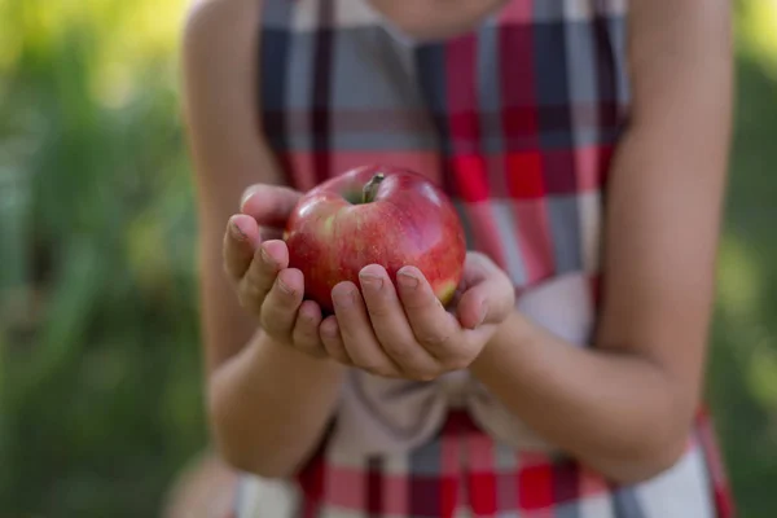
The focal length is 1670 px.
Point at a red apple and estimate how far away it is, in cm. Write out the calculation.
Position in the image: (374, 231)
Opposite edges: (285, 233), (462, 229)
Apparent size = sqrt((462 - 285)**2 + (233 - 229)**2) = 177 px
True size ~ 7.4 cm
Depth = focal length * true size / apparent size = 1670 * 7.4 / 177 = 69.8 cm
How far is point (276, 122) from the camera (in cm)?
80.3
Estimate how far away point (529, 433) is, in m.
0.791
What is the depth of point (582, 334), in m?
0.803
